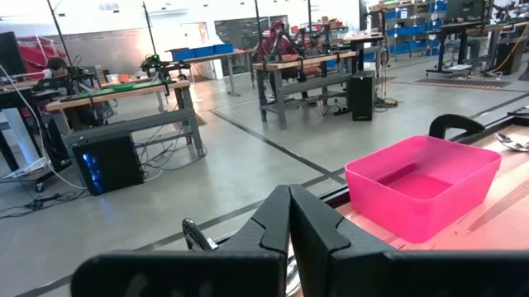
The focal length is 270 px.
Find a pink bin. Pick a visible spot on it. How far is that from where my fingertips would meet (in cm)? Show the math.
Where the fingertips would meet: pixel (291, 197), depth ≈ 11.0 cm
Pink bin: pixel (417, 182), depth ≈ 43.7 cm
Ahead = object depth - fingertip depth = 43.7 - 11.0 = 32.7 cm
Right of the fingertips ≈ 23.9 cm
Down from the fingertips ≈ 3.3 cm
Distance = √(ahead² + right² + down²) = √(32.7² + 23.9² + 3.3²) = 40.6 cm
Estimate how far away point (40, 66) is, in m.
3.136
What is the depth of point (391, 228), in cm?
33.6
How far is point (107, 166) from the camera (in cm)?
246.5
